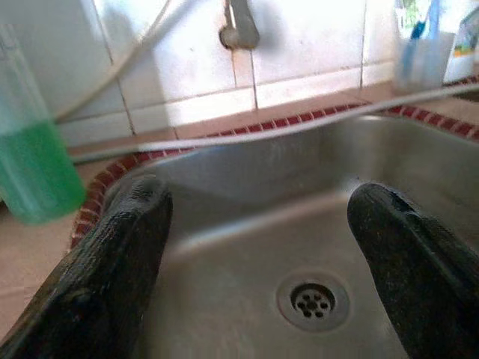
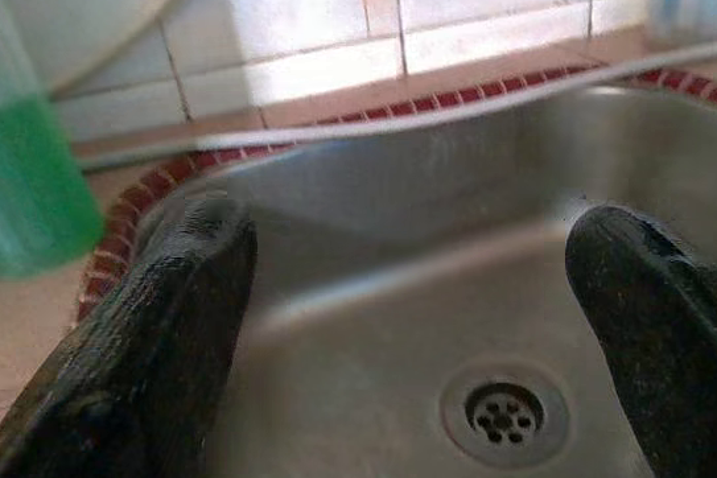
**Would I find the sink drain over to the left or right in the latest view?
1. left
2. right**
2

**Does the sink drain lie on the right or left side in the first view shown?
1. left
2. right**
2

